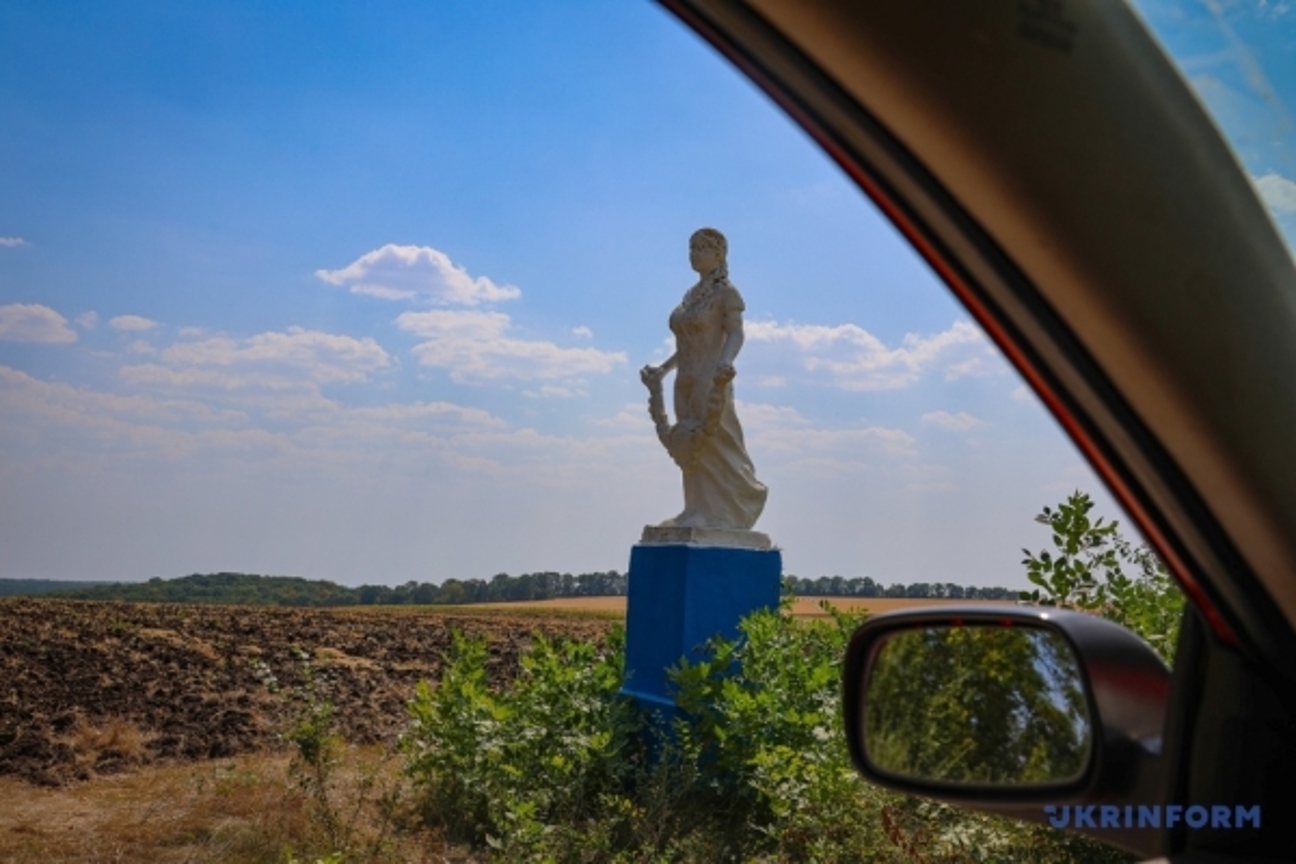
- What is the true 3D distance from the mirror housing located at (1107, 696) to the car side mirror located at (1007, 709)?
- 0.13 m
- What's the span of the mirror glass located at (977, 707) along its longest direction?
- 0.16 m
